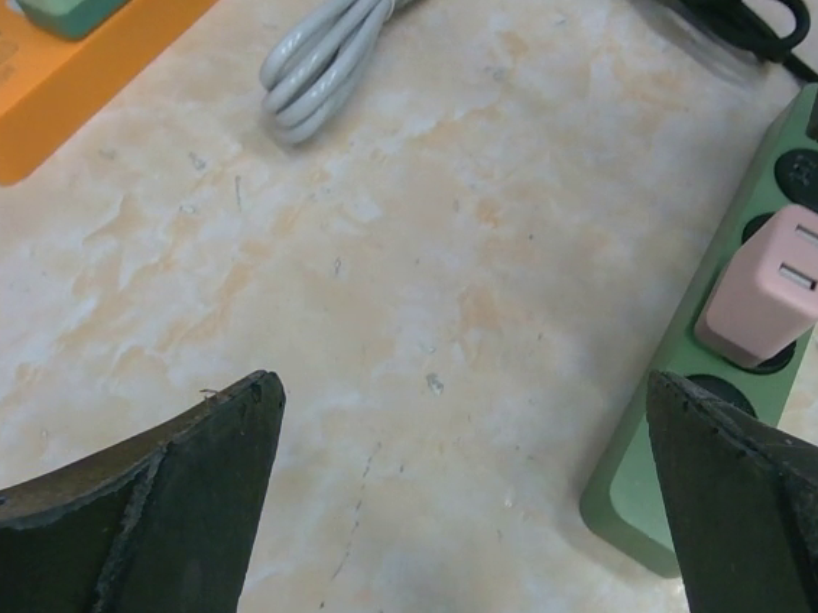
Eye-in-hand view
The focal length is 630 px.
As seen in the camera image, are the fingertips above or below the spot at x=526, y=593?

Above.

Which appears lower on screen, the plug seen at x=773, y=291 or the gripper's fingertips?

The gripper's fingertips.

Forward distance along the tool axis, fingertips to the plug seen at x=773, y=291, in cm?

4.7 centimetres.

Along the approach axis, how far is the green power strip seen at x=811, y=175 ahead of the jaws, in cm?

14.4 centimetres.

